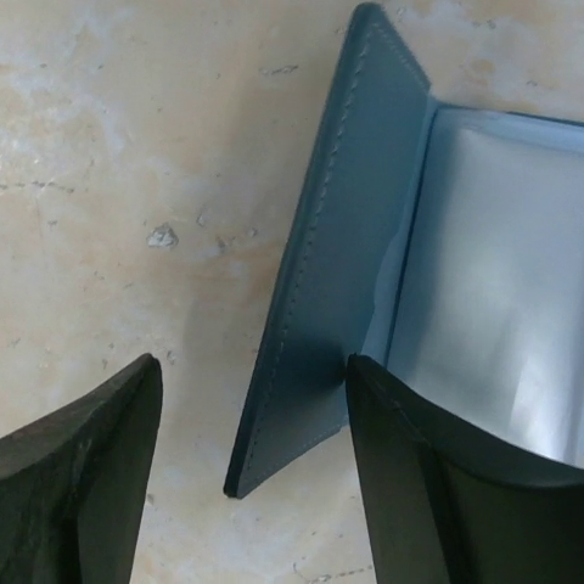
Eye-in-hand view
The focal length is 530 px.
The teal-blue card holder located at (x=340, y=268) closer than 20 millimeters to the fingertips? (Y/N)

N

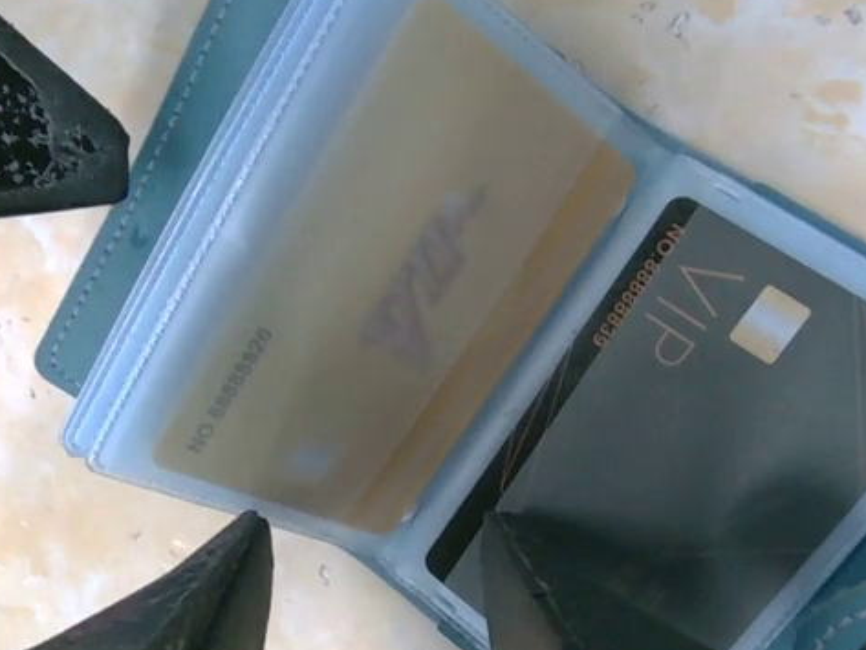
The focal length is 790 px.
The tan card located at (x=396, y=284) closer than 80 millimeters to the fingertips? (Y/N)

Y

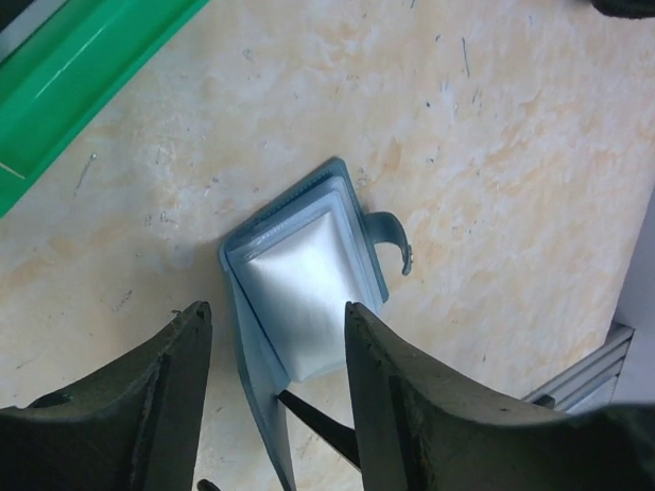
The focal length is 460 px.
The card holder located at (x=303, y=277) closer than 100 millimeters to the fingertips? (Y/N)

Y

